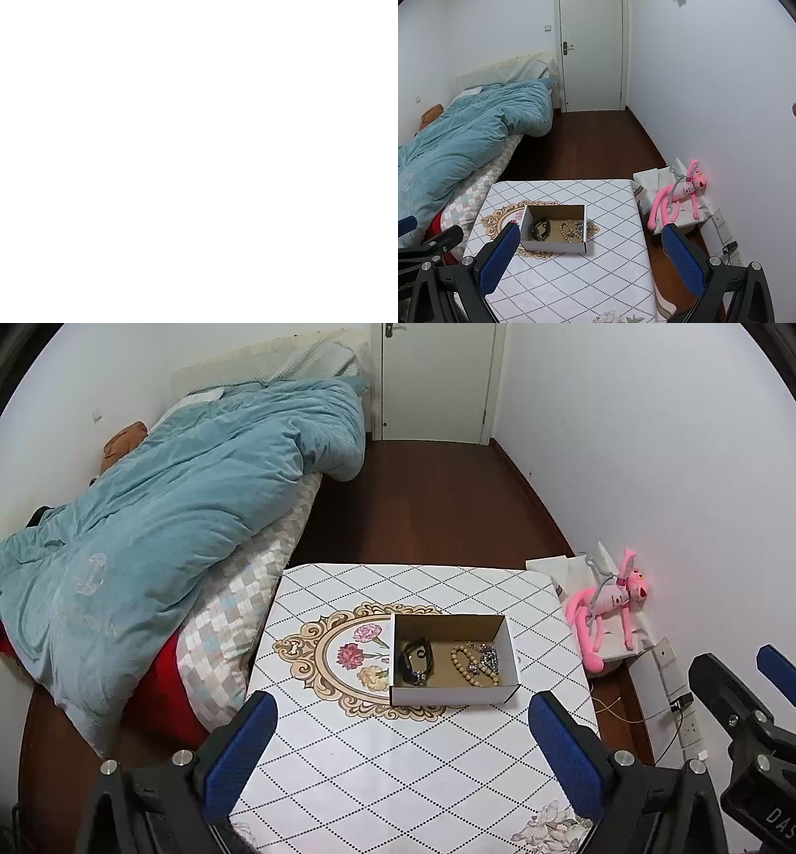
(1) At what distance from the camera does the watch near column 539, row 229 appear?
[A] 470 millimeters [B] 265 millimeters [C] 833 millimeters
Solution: A
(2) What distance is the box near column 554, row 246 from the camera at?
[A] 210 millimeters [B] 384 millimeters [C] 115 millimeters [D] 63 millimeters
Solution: B
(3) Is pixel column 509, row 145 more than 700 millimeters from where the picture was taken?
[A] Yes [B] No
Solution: A
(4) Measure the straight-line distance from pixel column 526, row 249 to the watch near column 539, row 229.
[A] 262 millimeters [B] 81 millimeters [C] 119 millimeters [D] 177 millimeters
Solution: B
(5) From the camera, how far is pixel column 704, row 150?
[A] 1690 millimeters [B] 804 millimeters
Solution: B
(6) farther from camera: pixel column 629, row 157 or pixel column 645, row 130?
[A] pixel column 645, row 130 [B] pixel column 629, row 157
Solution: A
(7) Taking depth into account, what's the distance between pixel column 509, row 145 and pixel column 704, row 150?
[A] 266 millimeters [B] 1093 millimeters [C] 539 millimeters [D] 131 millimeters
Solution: B
